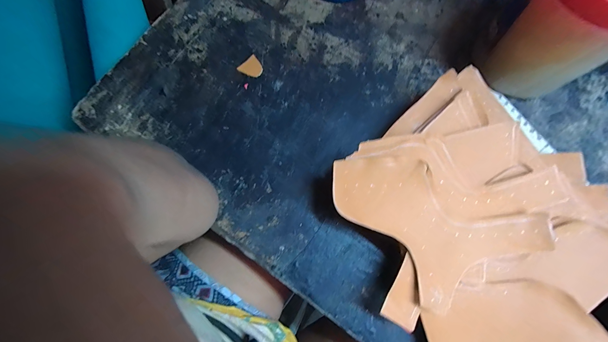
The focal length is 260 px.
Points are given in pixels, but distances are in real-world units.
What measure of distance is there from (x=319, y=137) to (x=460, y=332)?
233 millimetres

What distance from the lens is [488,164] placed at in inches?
9.84

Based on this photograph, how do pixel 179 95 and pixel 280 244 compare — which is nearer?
pixel 280 244

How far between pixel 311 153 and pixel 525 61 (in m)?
0.242

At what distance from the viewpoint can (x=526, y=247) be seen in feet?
0.751

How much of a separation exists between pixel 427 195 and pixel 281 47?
249 mm

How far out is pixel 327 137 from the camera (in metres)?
0.304

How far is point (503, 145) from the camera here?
252mm

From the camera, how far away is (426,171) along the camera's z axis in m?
0.236

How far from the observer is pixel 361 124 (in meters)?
0.307

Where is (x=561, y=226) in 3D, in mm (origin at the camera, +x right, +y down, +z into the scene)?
(234, 50, 237)

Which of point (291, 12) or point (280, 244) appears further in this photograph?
point (291, 12)

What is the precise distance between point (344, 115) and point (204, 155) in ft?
0.558

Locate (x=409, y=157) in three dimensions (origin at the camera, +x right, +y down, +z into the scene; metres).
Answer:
(0.097, -0.013, 0.241)

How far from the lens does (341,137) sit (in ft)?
0.993

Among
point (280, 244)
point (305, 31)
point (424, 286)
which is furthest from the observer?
point (305, 31)

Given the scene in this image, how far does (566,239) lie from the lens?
0.237m

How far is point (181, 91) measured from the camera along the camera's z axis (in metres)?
0.322

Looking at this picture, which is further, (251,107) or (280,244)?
(251,107)

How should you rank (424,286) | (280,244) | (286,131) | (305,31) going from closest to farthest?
(424,286)
(280,244)
(286,131)
(305,31)

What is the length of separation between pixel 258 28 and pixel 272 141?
15.7 centimetres

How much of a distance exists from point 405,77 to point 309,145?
0.146 meters

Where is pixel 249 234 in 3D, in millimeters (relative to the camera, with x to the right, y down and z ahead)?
(-58, 68, 279)
